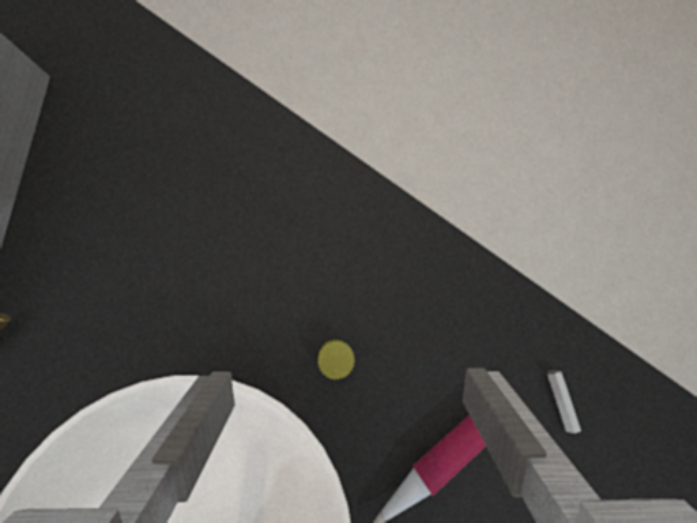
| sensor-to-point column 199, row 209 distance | 0.20 meters |
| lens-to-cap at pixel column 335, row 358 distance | 0.17 meters |
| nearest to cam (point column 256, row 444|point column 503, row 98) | Point column 256, row 444 |
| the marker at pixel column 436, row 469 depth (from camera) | 0.17 meters |
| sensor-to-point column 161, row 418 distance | 0.16 meters |
